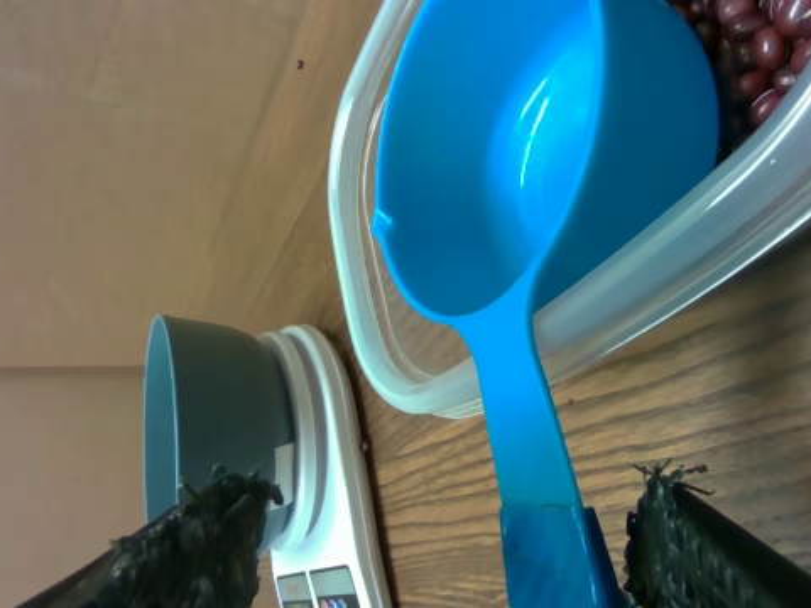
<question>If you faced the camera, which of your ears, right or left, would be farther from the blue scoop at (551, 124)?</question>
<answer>right</answer>
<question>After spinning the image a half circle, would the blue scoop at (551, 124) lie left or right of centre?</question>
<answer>left</answer>
